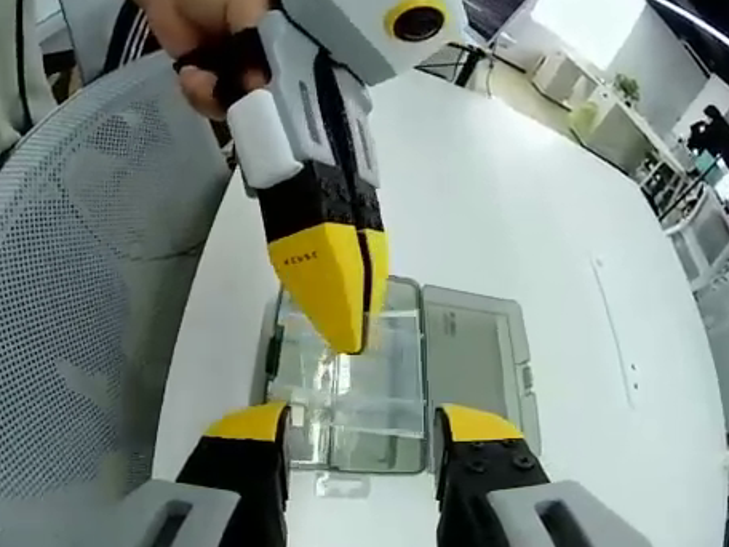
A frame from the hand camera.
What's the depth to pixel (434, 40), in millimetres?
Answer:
Approximately 123 millimeters
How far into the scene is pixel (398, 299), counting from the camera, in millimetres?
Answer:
Approximately 301 millimeters
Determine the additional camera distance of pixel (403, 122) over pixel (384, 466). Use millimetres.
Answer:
Approximately 319 millimeters
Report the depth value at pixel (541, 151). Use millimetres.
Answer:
Approximately 677 millimeters
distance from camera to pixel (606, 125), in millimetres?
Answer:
Approximately 2799 millimeters
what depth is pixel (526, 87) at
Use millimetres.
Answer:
Approximately 3610 millimeters
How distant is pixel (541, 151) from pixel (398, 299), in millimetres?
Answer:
Approximately 618 millimeters
